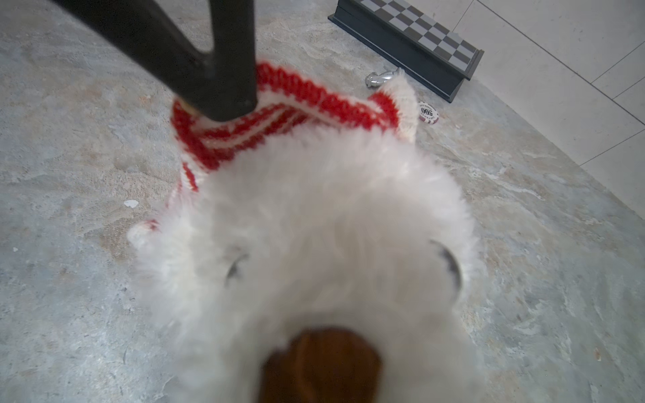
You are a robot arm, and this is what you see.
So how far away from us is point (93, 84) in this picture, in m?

0.217

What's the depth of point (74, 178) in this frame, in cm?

17.5

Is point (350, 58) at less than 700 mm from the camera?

Yes.

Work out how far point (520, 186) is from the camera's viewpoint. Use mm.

313

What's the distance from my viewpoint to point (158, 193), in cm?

18.6

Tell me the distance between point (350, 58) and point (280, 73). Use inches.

13.4

